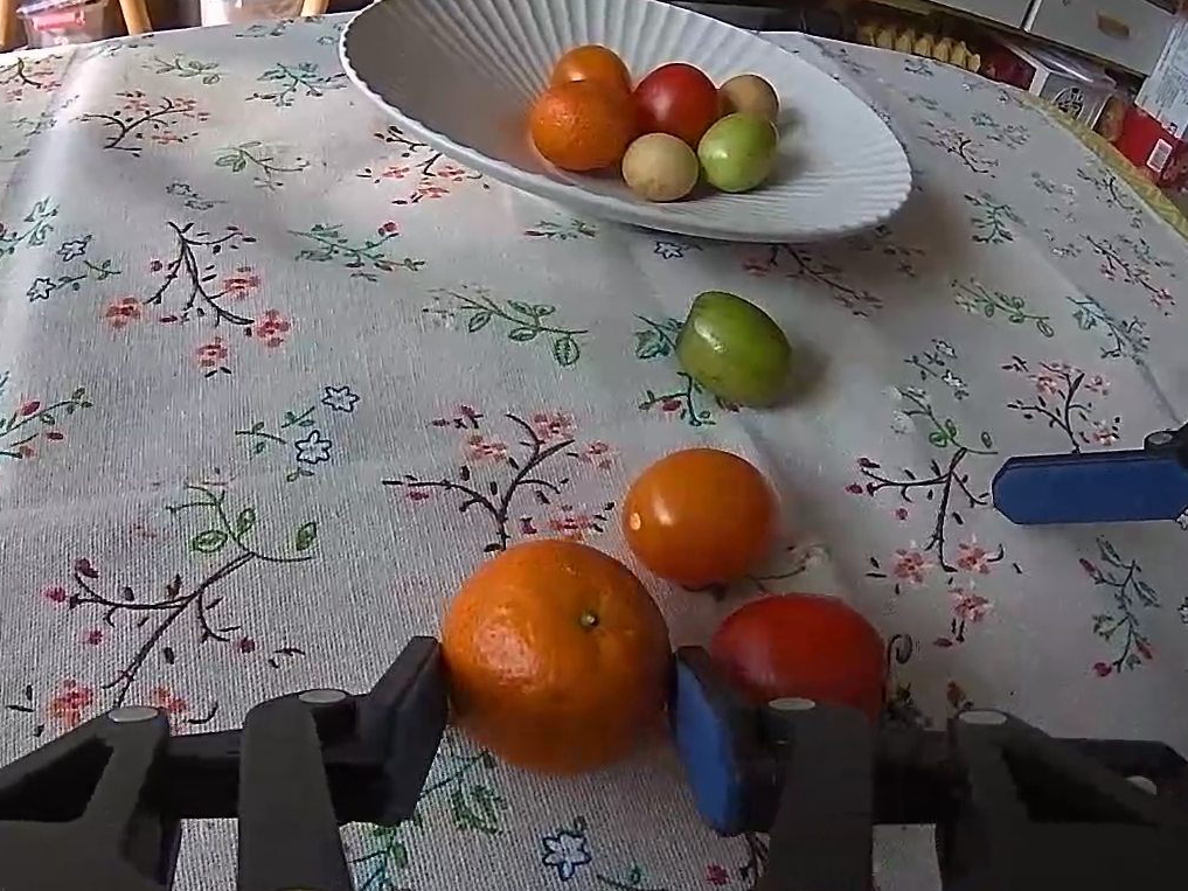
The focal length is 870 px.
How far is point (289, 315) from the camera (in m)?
0.228
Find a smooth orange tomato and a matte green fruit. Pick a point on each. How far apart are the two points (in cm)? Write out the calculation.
Smooth orange tomato: at (696, 516), depth ≈ 18.4 cm
Matte green fruit: at (734, 346), depth ≈ 22.7 cm
Difference across the image ≈ 4.6 cm
Depth difference = 22.7 - 18.4 = 4.3 cm
Straight-line distance = √(difference across the image² + depth difference²) = √(4.6² + 4.3²) = 6.3 cm
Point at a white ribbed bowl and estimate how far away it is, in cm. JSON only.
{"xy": [467, 37], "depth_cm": 32.2}
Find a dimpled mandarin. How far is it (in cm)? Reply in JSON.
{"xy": [557, 655], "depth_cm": 14.0}
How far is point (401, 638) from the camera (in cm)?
17.5
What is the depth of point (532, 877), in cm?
14.6
